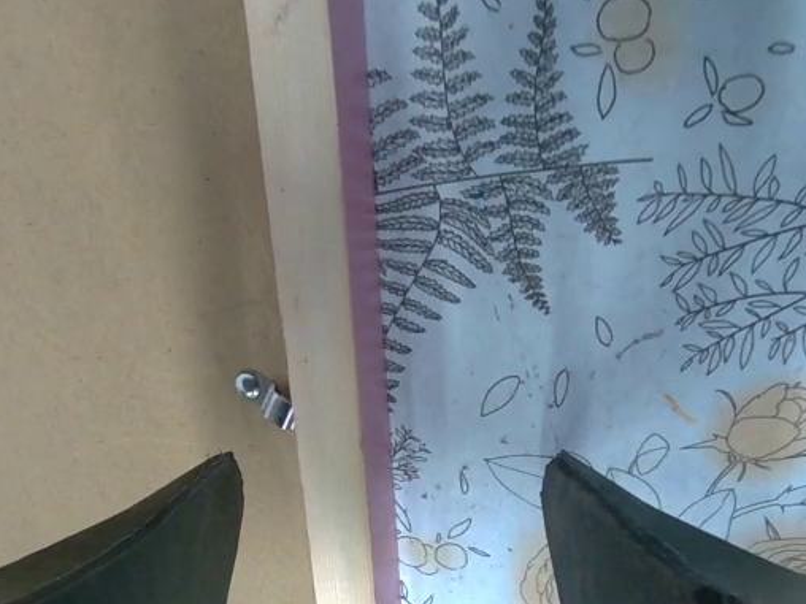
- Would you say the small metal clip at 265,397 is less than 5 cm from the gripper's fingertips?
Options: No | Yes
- Yes
